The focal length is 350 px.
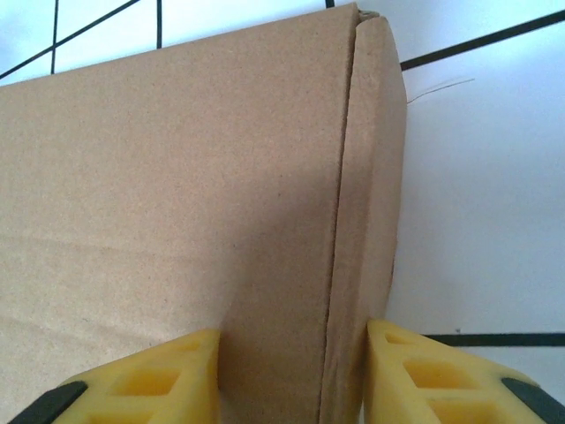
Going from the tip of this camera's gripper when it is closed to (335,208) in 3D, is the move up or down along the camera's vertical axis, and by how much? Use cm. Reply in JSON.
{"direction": "up", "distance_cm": 3.6}

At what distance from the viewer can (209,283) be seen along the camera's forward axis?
9.7 cm

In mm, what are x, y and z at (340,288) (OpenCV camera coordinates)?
(13, 17, 80)

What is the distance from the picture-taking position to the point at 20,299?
150mm

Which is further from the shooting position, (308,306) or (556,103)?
(556,103)

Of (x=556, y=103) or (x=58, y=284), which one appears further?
(x=58, y=284)

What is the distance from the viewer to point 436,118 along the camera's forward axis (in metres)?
0.124

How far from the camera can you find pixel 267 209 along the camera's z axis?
0.092 meters

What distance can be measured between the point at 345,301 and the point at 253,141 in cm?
4.9

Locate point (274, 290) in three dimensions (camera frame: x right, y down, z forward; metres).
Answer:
(-0.002, 0.018, 0.087)

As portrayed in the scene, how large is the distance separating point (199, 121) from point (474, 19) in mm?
104

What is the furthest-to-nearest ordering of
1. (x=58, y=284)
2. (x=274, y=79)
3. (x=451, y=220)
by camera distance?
(x=58, y=284) > (x=451, y=220) > (x=274, y=79)

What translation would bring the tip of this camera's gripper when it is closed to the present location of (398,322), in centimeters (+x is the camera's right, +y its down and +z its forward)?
(3.8, 0.2, 2.6)

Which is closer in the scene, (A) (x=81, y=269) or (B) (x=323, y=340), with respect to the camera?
(B) (x=323, y=340)

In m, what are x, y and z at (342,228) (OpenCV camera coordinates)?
(0.014, 0.003, 0.082)

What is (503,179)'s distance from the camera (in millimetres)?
112

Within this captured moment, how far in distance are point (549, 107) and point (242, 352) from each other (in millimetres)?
120

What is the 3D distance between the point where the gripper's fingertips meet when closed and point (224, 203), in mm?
42

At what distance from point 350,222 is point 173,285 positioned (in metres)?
0.057

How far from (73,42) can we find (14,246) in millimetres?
153

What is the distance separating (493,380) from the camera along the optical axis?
61 mm

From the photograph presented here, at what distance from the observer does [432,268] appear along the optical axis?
117 millimetres

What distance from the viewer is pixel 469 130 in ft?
0.390

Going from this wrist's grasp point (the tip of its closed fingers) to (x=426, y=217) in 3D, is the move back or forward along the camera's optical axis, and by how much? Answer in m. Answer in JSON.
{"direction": "forward", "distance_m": 0.027}

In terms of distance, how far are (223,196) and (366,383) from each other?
6.0cm

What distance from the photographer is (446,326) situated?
11.3 cm

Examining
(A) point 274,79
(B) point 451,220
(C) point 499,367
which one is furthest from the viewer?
(B) point 451,220
